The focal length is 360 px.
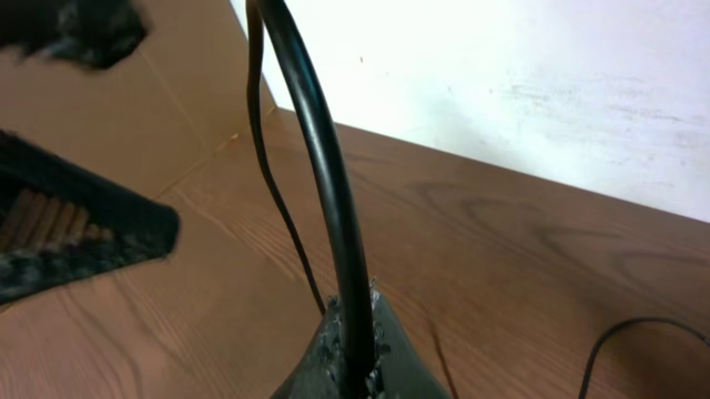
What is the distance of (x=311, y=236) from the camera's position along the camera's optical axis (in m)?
0.607

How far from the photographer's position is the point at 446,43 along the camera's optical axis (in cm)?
52.2

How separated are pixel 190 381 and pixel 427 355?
12.43 inches

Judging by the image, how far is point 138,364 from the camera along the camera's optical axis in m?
0.517

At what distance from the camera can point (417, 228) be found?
56.1 cm

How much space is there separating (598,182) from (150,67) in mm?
819

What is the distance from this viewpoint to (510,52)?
0.469 m

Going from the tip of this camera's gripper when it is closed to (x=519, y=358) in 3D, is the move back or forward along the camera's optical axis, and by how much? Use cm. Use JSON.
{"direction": "forward", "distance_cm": 30.2}

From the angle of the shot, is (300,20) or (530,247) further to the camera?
(300,20)

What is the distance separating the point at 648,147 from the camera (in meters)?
0.437

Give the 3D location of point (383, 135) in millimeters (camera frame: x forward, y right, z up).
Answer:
(756, 66, 129)

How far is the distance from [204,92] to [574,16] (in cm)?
71.6

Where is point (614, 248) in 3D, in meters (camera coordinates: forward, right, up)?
(0.457, 0.337, -0.066)

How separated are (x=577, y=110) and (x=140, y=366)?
69.7 cm

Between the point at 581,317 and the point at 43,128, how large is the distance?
87.2cm

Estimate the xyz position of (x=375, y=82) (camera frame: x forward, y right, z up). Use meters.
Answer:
(0.671, 0.045, 0.214)

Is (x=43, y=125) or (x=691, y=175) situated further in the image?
(x=43, y=125)

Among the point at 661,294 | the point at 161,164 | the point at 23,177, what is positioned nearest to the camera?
the point at 23,177

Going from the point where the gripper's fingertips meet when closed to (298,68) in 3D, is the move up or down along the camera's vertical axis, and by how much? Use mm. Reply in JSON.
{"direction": "up", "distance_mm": 60}

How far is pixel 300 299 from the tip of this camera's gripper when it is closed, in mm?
450

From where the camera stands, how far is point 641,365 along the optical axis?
0.364m

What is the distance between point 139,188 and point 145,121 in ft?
0.488

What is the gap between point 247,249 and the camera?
0.623 metres

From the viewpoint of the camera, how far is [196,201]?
0.763 metres

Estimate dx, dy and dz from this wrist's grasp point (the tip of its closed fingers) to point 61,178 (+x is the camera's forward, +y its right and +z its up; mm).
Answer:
(23, -96, 41)

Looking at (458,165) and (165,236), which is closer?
(165,236)

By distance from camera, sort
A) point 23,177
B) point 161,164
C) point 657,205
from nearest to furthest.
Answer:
point 23,177 → point 657,205 → point 161,164
